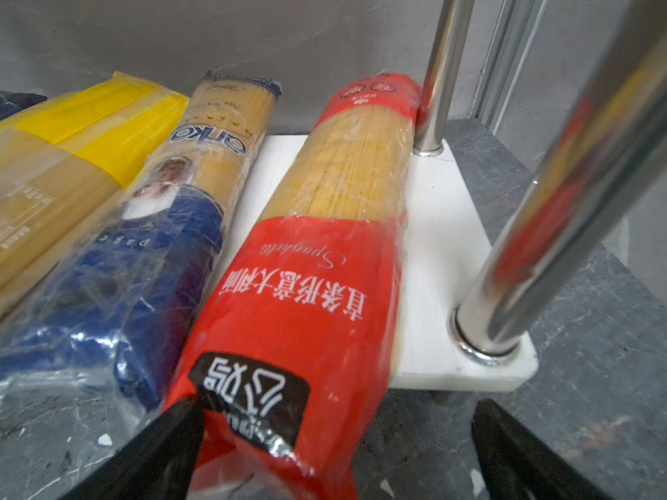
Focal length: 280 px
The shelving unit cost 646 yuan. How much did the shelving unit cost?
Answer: The shelving unit cost 646 yuan.
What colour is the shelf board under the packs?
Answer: The shelf board is white.
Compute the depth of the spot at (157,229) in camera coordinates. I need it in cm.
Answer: 12.9 cm.
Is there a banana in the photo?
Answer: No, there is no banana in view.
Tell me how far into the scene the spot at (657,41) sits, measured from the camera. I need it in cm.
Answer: 4.9 cm.
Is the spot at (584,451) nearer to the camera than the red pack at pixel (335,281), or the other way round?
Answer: The red pack at pixel (335,281).
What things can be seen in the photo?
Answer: Pasta packs, a white shelf, metal poles and gripper fingers.
